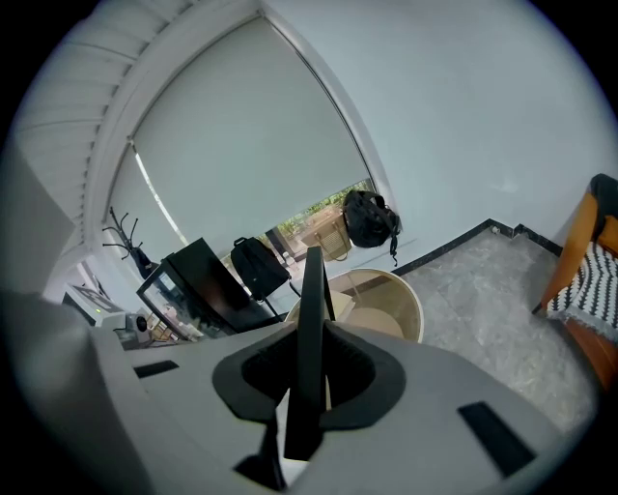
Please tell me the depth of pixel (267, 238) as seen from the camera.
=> I'd estimate 126.3 cm.
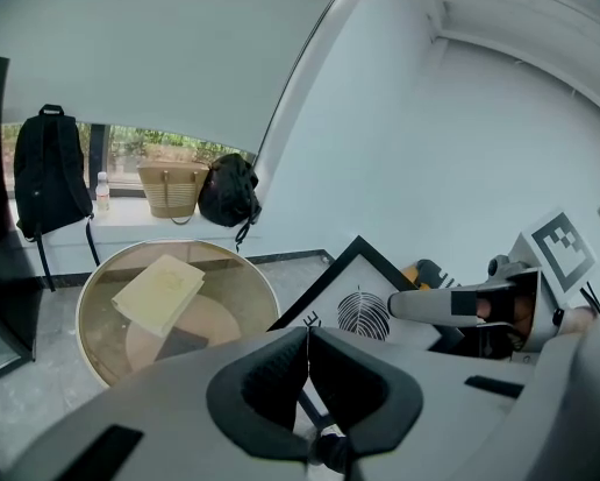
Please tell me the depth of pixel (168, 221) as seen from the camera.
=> I'd estimate 80.5 cm.
